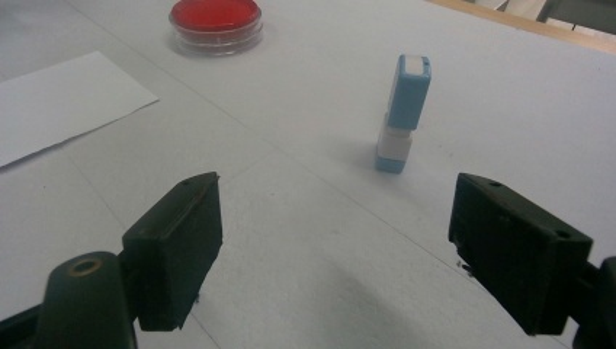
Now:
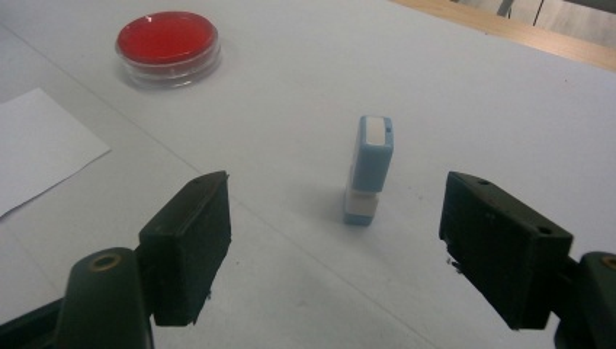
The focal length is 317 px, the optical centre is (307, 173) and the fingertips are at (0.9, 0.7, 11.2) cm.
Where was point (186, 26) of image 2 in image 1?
[233, 3]
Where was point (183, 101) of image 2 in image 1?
[226, 67]
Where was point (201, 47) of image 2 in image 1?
[245, 20]
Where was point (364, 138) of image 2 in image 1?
[403, 70]
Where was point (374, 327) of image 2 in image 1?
[404, 257]
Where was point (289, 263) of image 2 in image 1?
[322, 198]
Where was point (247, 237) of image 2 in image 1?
[282, 175]
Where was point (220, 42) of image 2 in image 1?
[262, 22]
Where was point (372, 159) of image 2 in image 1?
[410, 89]
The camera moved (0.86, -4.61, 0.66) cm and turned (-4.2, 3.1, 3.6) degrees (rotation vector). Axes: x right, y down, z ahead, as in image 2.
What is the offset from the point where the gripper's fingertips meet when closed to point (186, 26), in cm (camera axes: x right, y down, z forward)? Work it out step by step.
In image 1: (233, 3)
Lens distortion: small
With the camera's turn undone = (233, 3) rotated by (4.2, -3.1, -3.6) degrees = (199, -25)
Disparity in y = -25 - 26 = -51 px
Pixels from centre = -25 - 173 = -198 px
Depth = (focal length * move down - pixels from centre * move ahead) / disparity = (317 * (-4.61) - (-198) * 0.66) / (-51) = (-1461.37 - (-130.68)) / (-51) = -1330.69 / (-51) = 26.1 cm
Right of the camera = (x - centre x) * depth / focal length = (186 - 307) * 26.1 / 317 = -10.0 cm
Down from the camera = (y - centre y) * depth / focal length = (26 - 173) * 26.1 / 317 = -12.1 cm
Offset = (right, down, depth) - fingertips = (-10.0, -12.1, 26.1) - (0.9, 0.7, 11.2) = (-10.9, -12.8, 14.9) cm
Is that point where the fingertips would close? no
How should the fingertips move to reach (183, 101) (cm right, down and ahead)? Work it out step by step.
In image 1: (226, 67)
Lens distortion: small
With the camera's turn undone = (226, 67) rotated by (4.2, -3.1, -3.6) degrees = (197, 45)
Disparity in y = 45 - 101 = -56 px
Pixels from centre = 45 - 173 = -128 px
Depth = (focal length * move down - pixels from centre * move ahead) / disparity = (317 * (-4.61) - (-128) * 0.66) / (-56) = (-1461.37 - (-84.48)) / (-56) = -1376.89 / (-56) = 24.6 cm
Right of the camera = (x - centre x) * depth / focal length = (183 - 307) * 24.6 / 317 = -9.6 cm
Down from the camera = (y - centre y) * depth / focal length = (101 - 173) * 24.6 / 317 = -5.6 cm
Offset = (right, down, depth) - fingertips = (-9.6, -5.6, 24.6) - (0.9, 0.7, 11.2) = (-10.5, -6.3, 13.4) cm
Is that point where the fingertips would close? no
